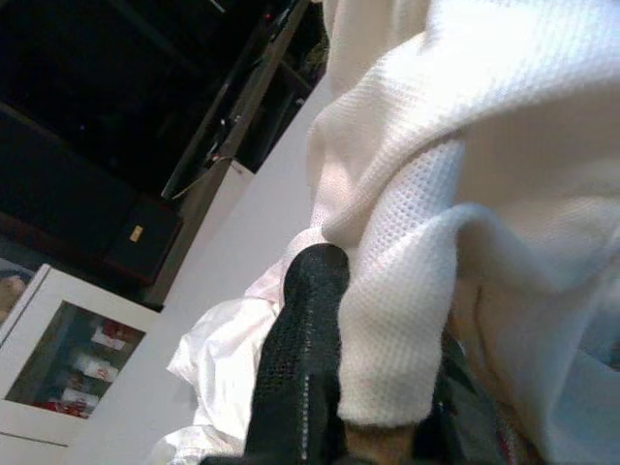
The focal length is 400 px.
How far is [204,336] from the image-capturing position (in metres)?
0.45

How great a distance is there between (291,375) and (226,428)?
1.103ft

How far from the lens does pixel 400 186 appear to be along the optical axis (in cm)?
5.7

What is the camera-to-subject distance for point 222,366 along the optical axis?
39.2 centimetres

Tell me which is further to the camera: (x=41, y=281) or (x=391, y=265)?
(x=41, y=281)

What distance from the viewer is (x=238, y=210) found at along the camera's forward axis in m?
0.70

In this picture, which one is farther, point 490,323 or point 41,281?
point 41,281

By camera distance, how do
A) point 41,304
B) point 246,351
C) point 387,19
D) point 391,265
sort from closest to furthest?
point 391,265, point 387,19, point 246,351, point 41,304

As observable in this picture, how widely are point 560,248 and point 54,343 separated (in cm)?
125.5

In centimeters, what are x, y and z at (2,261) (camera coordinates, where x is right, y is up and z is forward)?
(-96.5, -8.2, 121.3)

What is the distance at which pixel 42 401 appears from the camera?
99.6 centimetres

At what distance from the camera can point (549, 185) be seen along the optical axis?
0.210ft

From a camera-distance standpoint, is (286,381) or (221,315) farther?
(221,315)

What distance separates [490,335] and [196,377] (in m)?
0.40

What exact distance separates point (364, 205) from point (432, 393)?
0.101 ft

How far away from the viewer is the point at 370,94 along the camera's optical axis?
0.07 m

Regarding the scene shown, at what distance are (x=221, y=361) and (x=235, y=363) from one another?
24mm

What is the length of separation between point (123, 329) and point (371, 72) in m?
1.23

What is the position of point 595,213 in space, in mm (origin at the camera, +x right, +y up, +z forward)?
(47, 3, 65)

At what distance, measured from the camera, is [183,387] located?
1.654ft

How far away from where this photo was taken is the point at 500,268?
0.214ft

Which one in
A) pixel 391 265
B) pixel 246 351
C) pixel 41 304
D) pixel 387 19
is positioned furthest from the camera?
pixel 41 304

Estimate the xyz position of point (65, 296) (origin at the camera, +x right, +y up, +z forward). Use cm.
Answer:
(-63.6, -16.0, 100.2)
